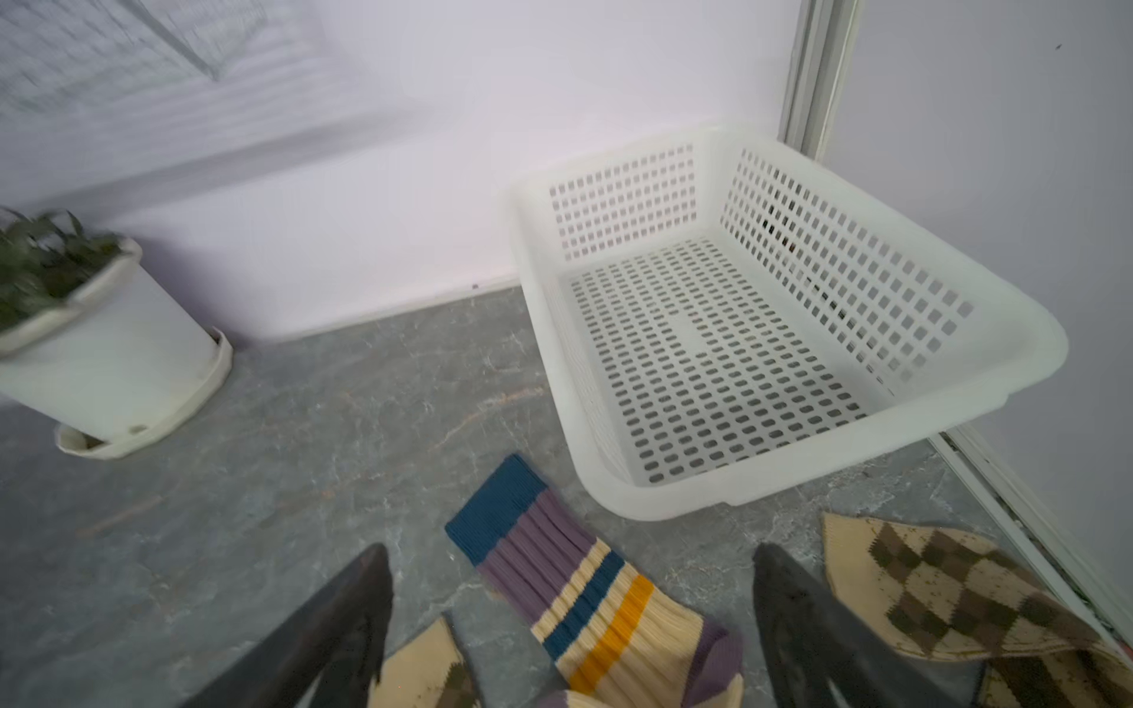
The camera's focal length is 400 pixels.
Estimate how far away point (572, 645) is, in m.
0.24
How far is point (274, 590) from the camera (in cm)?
28.8
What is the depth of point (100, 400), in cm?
36.5
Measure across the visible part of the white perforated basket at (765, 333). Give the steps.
Physical span ≈ 27.3 cm
Edge pixels: (546, 367), (944, 243)
Apparent span = √((944 - 546)² + (367 - 243)²) = 417 px
